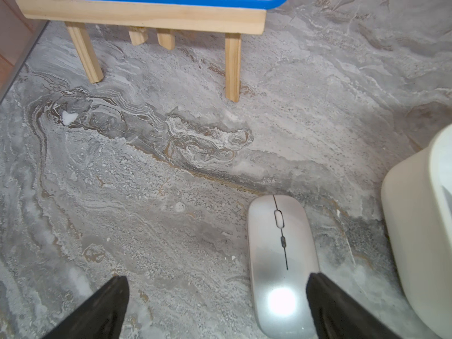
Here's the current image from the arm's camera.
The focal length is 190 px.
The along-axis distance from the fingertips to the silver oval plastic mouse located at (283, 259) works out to 1.8 inches.
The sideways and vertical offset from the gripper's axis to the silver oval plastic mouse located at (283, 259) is 2.1 inches right and 1.5 inches down.
